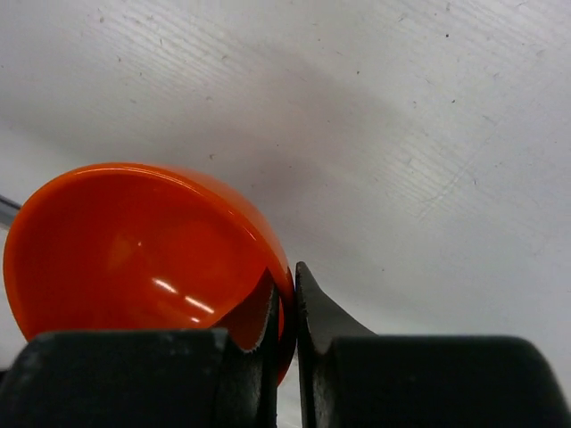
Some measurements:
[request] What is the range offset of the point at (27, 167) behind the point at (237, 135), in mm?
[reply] Looks like 37 mm.
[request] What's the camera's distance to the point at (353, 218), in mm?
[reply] The depth is 225 mm.
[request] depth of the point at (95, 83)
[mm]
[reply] It's about 209 mm away.
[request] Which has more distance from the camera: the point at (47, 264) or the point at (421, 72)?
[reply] The point at (421, 72) is the farther one.
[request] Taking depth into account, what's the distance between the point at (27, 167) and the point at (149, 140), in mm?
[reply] They're about 103 mm apart.
